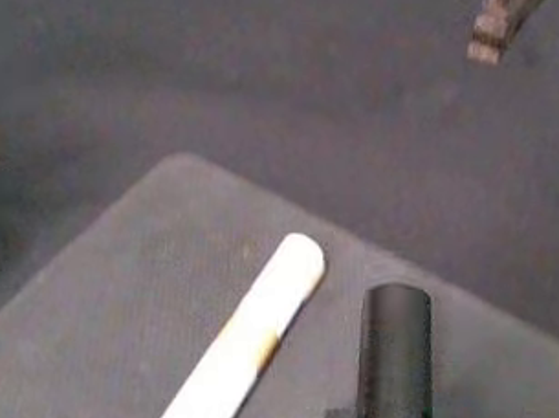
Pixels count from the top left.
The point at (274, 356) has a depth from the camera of 21.2 centimetres.
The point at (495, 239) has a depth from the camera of 23.8 centimetres.
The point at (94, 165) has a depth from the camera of 26.5 centimetres.
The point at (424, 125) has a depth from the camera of 27.3 centimetres.
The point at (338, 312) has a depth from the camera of 22.1 centimetres.
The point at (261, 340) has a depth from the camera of 21.0 centimetres.
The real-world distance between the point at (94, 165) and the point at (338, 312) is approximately 10.6 centimetres.
